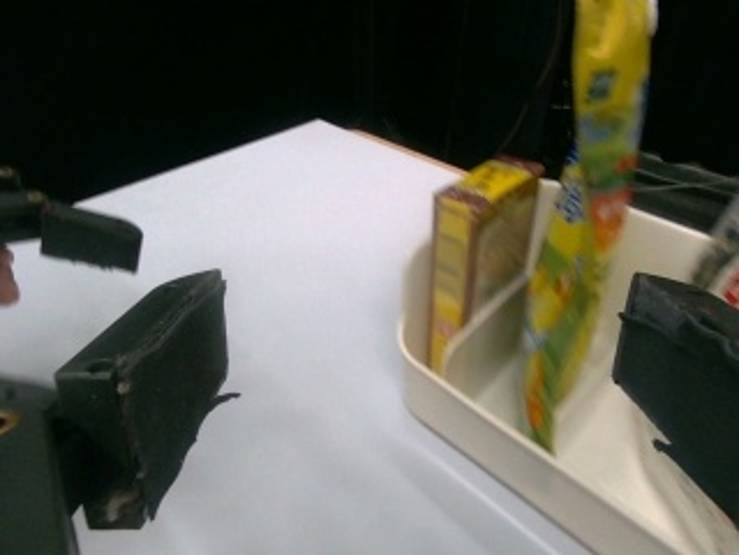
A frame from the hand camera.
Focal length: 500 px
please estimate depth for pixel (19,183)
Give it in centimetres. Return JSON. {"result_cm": 22.3}
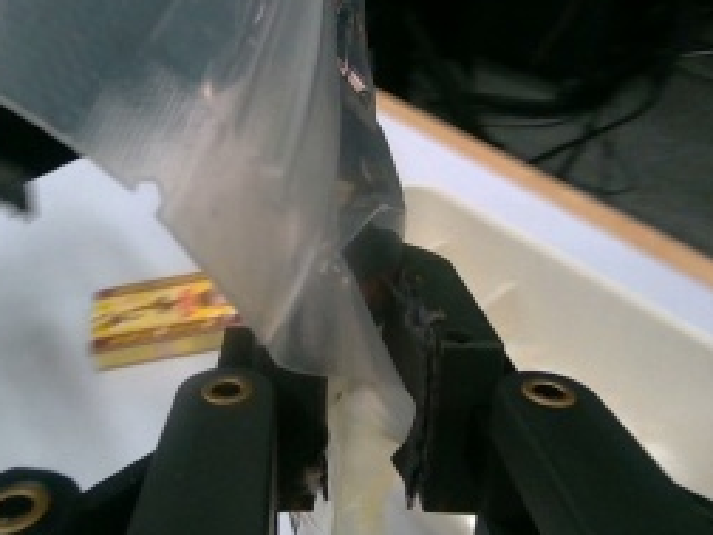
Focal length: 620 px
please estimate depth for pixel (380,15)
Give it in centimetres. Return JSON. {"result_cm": 158.8}
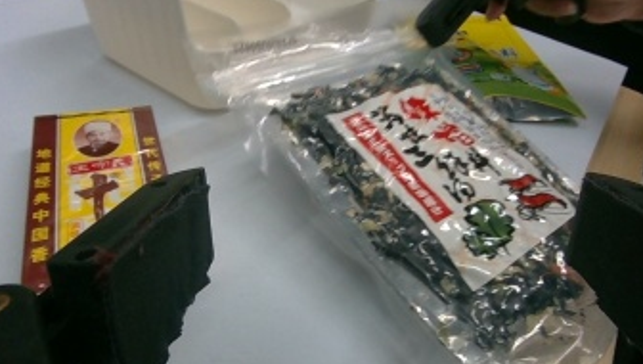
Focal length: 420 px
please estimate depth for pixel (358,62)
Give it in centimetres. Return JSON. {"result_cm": 28.4}
